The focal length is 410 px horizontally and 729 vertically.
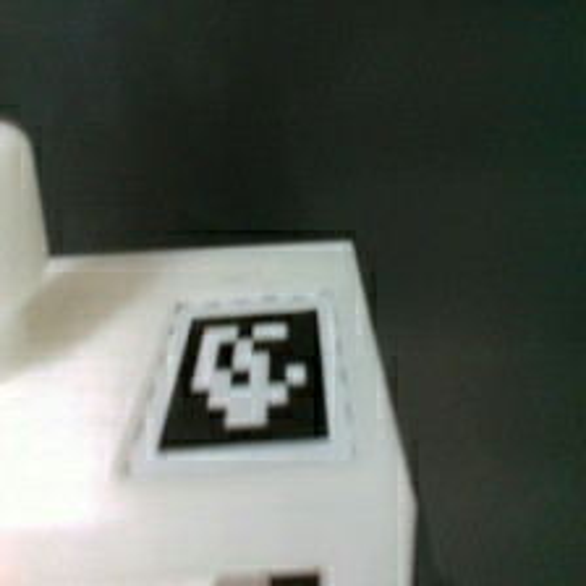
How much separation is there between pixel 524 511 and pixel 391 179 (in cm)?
10.0

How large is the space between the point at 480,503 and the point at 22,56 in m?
0.187

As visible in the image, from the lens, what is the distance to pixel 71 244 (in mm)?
141

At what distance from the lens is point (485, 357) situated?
0.506ft

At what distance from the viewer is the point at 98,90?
0.130 meters

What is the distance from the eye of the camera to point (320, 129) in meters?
0.135

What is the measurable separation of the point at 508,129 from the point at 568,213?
0.029m

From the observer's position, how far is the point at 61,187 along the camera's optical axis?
13.6cm

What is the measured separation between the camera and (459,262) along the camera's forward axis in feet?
0.480

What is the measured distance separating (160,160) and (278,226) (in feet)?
0.132

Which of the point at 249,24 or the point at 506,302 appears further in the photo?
the point at 506,302

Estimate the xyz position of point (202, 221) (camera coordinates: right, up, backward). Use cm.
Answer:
(-3.2, 1.3, -14.0)

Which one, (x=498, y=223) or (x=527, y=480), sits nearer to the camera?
(x=498, y=223)

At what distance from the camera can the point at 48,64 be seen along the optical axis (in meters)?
0.128

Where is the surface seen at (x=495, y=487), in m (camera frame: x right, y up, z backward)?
(0.080, -0.045, -0.167)

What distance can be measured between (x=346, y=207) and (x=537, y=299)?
0.239 feet

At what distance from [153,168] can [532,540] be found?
171 millimetres

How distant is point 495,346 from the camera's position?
0.154 m

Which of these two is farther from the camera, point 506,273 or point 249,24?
point 506,273

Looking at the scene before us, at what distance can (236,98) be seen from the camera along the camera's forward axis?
0.132 meters

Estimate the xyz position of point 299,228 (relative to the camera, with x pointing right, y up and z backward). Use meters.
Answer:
(0.001, 0.012, -0.142)
